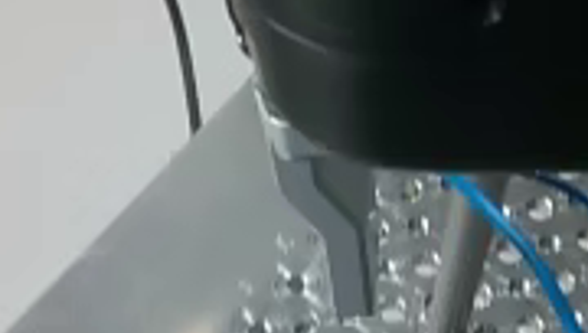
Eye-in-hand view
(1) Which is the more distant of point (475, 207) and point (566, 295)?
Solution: Point (566, 295)
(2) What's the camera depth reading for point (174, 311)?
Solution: 321 mm
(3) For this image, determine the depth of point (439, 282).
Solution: 266 mm
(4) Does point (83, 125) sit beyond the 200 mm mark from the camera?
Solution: Yes
